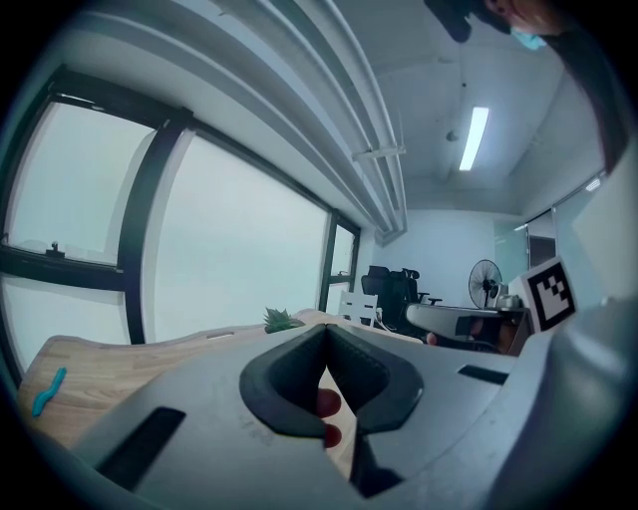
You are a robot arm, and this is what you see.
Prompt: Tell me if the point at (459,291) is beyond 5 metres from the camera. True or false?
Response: False

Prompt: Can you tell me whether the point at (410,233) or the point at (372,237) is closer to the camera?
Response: The point at (372,237)

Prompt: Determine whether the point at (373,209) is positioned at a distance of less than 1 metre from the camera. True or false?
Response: False

